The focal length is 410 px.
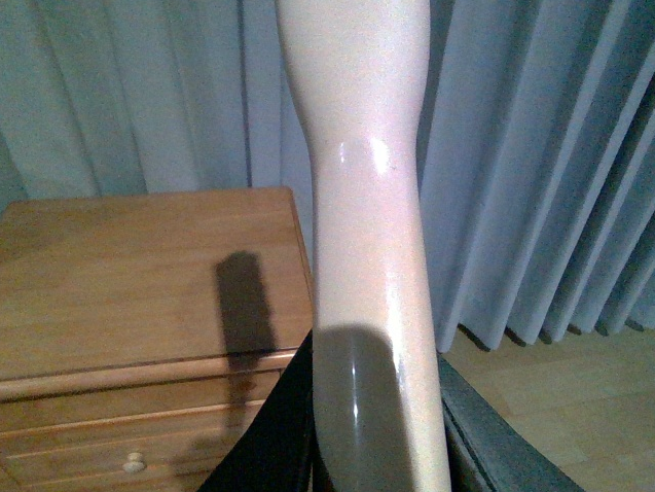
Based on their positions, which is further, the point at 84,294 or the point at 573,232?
the point at 573,232

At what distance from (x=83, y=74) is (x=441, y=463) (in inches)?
29.41

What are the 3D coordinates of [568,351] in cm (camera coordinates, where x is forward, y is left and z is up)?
(118.4, -70.5, -30.9)

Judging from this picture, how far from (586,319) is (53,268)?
4.189ft

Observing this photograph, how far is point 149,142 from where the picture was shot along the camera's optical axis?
69.2 centimetres

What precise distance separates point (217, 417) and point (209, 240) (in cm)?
26.6

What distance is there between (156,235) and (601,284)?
1080 mm

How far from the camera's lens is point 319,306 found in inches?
3.06

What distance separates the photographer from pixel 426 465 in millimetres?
66

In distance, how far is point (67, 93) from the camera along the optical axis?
0.629 m

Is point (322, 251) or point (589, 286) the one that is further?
point (589, 286)

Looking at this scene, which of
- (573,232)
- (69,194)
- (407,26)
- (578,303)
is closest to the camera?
(407,26)

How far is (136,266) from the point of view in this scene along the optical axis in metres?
0.581

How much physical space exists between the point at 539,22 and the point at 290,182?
0.495m

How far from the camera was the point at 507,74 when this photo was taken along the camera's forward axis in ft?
2.329

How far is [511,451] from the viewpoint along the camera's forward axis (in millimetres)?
63

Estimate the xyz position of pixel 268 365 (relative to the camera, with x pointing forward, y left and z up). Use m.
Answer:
(0.449, 0.065, -0.132)

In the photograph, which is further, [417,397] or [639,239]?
[639,239]

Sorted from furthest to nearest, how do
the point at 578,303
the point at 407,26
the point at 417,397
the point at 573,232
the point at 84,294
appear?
the point at 578,303
the point at 573,232
the point at 84,294
the point at 407,26
the point at 417,397

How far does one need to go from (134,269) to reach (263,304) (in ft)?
0.668

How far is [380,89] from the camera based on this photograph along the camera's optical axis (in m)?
0.087

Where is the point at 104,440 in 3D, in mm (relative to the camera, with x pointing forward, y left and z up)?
(491, 271, -236)

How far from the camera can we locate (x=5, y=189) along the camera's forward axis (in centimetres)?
70.0
